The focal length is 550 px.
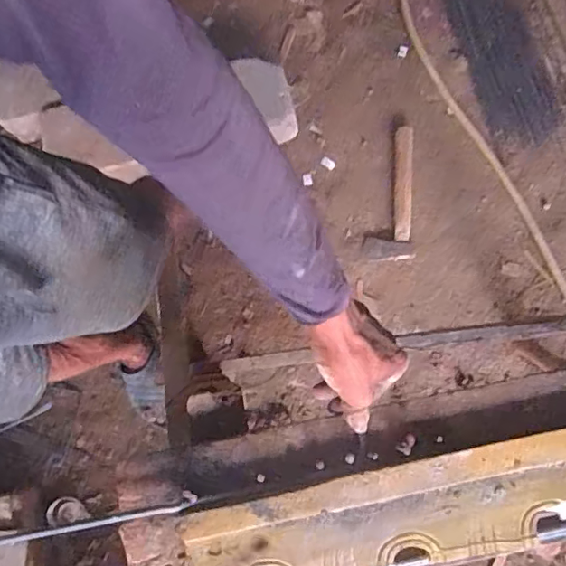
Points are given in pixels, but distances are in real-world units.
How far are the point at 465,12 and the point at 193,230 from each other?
114.5cm

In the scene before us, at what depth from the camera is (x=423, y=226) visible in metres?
1.49

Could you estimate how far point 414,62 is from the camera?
1.61 meters

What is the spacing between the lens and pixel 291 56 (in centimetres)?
176.9

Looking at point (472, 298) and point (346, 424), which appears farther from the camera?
point (472, 298)

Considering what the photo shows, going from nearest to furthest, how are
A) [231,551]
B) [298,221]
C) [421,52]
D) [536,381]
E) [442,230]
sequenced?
[298,221], [231,551], [536,381], [442,230], [421,52]

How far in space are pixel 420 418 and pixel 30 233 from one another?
1.458 ft

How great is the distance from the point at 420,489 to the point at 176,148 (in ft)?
1.13

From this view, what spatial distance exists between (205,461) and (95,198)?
0.36 meters

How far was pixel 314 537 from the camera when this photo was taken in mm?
460

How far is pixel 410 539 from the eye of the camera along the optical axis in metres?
0.46

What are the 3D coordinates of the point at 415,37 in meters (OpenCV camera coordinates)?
(0.399, -0.730, 1.715)

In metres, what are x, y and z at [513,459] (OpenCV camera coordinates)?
(0.203, 0.156, 0.470)

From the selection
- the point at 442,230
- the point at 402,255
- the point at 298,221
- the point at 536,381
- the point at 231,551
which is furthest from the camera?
the point at 442,230

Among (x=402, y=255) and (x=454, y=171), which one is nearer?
(x=402, y=255)

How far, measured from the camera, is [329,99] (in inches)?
64.44

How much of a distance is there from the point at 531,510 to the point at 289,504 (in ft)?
0.69

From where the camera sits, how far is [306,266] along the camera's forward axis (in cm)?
38.6

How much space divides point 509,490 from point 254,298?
99.8 centimetres

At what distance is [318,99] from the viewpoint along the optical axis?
1.67m

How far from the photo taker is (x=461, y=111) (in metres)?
1.57

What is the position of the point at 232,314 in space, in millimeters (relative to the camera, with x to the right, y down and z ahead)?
(-128, 82, 1423)

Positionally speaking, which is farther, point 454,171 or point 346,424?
point 454,171
